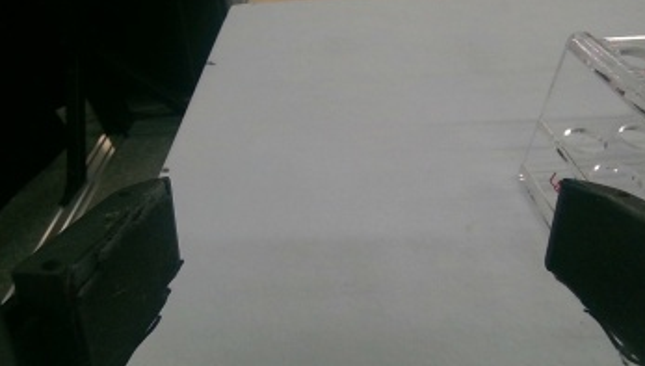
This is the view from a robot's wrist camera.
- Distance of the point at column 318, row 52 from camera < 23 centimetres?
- No.
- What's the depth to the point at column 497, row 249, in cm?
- 17.1 centimetres from the camera.
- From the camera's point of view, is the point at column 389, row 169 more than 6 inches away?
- Yes.
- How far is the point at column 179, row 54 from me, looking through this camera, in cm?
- Approximately 128.7 centimetres.
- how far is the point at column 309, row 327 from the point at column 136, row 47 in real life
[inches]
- Around 54.0 inches, point to point.
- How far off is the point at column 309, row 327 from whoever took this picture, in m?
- It's roughly 0.148 metres from the lens.
